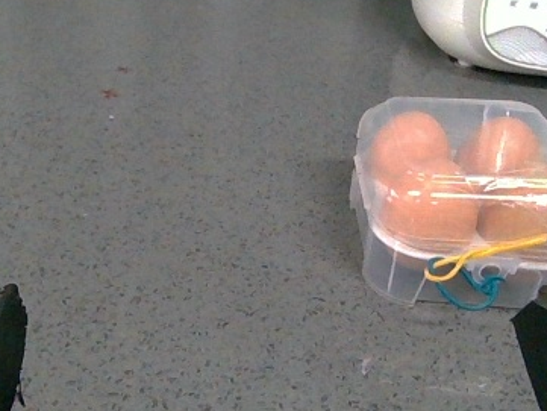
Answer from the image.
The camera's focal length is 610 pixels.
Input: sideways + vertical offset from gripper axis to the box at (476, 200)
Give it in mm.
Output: Right 103 mm and down 68 mm
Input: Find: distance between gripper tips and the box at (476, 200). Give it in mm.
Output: Roughly 188 mm
